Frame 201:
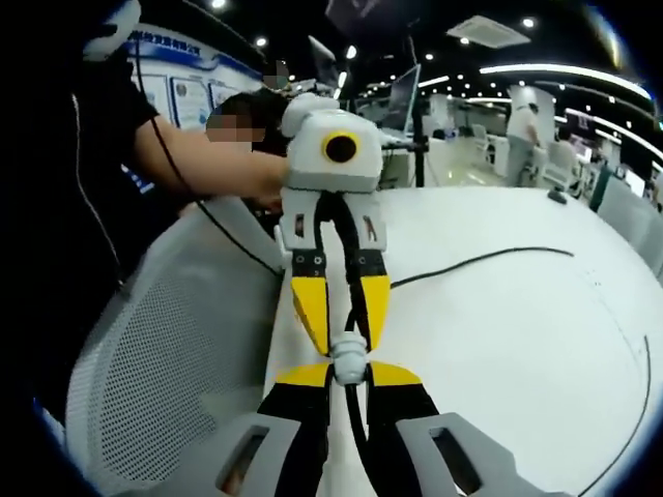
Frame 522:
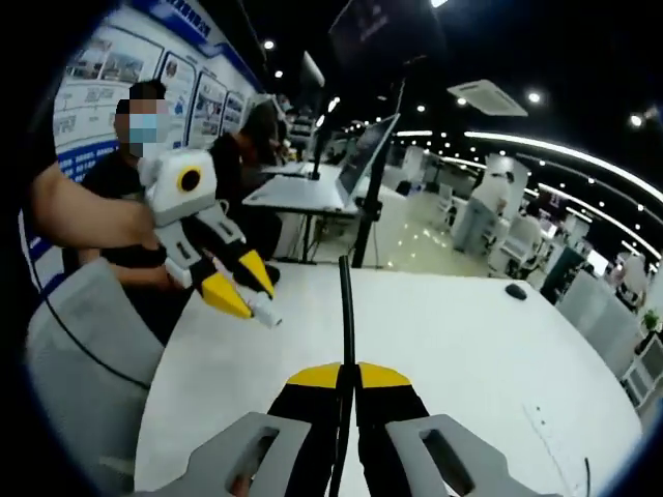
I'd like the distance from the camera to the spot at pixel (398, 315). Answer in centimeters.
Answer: 42.9 centimetres
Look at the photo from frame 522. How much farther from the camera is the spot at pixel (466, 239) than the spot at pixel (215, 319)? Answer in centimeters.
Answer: 305.4 centimetres
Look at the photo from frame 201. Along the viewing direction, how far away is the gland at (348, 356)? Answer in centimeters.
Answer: 11.0 centimetres
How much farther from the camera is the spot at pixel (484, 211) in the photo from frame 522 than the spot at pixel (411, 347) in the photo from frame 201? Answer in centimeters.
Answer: 275.0 centimetres
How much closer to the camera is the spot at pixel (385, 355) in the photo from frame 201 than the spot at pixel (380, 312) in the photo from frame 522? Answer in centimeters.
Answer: 21.0 centimetres
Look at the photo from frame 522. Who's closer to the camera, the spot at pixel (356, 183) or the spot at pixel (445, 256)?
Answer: The spot at pixel (356, 183)
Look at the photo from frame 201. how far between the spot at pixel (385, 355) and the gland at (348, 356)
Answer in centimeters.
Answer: 12.9 centimetres
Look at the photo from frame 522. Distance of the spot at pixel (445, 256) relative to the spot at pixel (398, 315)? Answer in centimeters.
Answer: 315.6 centimetres
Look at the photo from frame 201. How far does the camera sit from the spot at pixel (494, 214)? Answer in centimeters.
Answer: 45.8 centimetres
